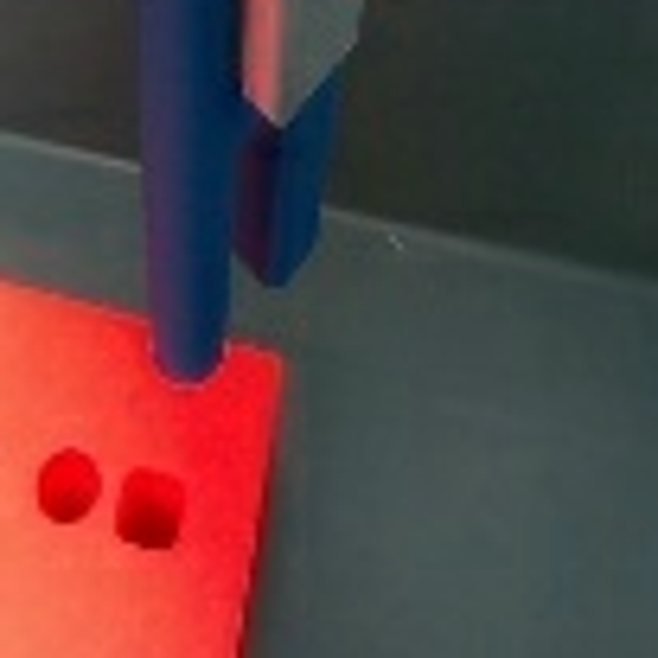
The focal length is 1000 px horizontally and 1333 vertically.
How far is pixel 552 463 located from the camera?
0.366m

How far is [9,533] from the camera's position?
280mm

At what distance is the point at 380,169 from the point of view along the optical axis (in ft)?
1.270

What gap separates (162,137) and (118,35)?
23.9 centimetres

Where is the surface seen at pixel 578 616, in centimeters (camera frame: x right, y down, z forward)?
(7.9, 6.9, 34.4)

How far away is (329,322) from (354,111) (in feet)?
0.197

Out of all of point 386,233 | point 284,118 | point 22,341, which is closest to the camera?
point 284,118

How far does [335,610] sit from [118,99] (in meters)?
0.167

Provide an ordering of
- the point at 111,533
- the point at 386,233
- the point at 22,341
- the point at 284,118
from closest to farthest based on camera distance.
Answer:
the point at 284,118
the point at 111,533
the point at 22,341
the point at 386,233

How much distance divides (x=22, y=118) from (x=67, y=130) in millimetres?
19

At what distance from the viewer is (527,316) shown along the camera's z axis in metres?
0.390

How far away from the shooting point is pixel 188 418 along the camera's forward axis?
30.2 centimetres

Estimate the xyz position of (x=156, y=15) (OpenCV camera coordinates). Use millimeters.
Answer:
(-23, -31, 130)

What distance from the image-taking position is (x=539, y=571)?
34.9 centimetres

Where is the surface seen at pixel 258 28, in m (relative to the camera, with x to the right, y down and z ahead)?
(-0.009, -0.030, 0.132)

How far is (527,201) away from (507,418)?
6.3cm

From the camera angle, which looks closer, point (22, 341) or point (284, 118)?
point (284, 118)

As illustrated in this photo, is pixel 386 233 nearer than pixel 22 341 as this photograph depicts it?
No

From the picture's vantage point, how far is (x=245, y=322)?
37.4 cm

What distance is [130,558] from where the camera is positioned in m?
0.282

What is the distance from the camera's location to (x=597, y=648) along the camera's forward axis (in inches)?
13.41

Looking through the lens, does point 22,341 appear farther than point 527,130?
No
